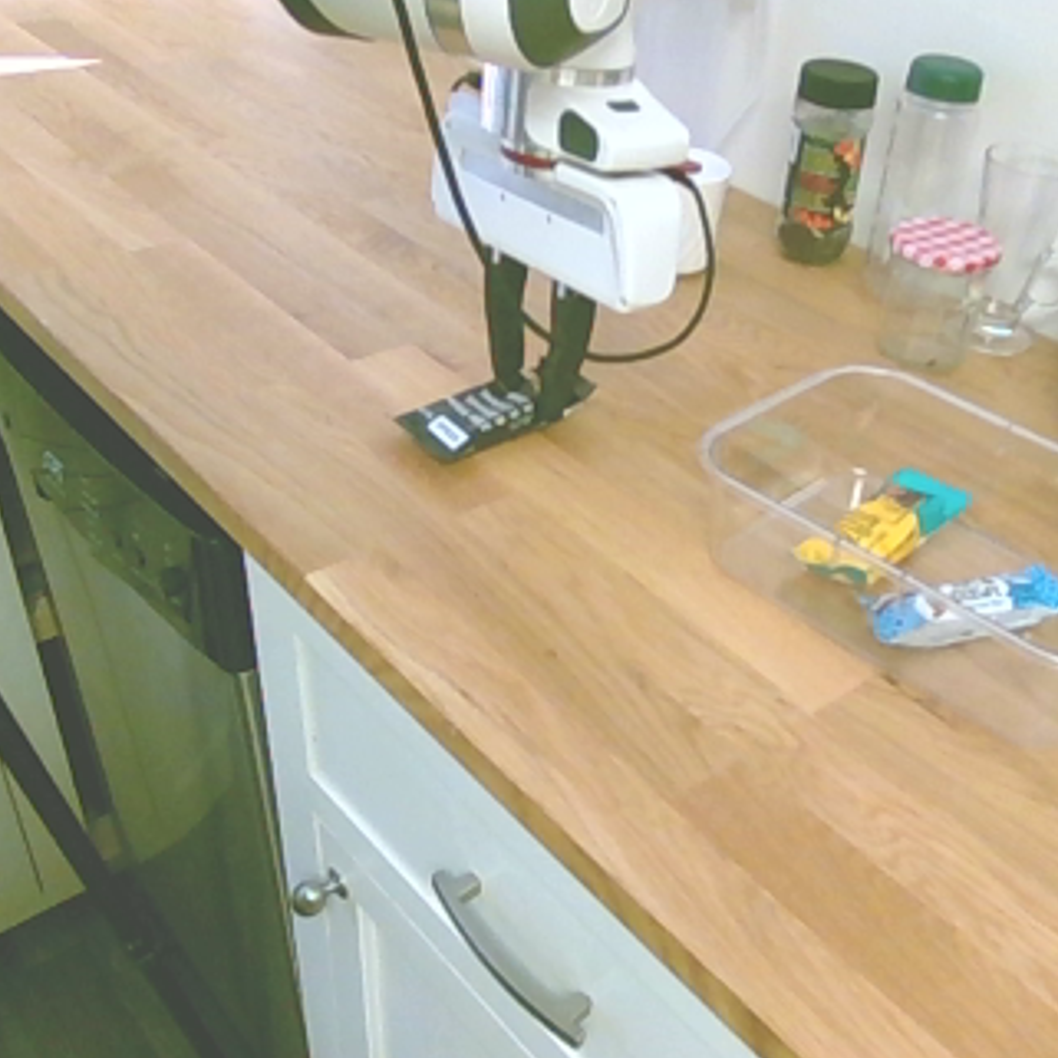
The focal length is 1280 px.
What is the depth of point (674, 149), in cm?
71.6
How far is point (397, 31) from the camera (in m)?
0.643
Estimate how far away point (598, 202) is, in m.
0.732
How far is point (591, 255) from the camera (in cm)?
74.4
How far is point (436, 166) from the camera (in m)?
0.826
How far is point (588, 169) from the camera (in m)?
0.714
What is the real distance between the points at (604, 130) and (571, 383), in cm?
17.9
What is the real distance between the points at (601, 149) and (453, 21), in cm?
10.7
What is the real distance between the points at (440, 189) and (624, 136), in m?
0.185
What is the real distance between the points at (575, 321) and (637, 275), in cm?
7.9
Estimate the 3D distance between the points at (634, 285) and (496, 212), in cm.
12.8
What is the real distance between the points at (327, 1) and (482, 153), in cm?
16.4
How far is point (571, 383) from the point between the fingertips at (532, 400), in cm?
3.9
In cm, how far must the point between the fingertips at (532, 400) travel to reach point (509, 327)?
5.0
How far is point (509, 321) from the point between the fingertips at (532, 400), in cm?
5.4
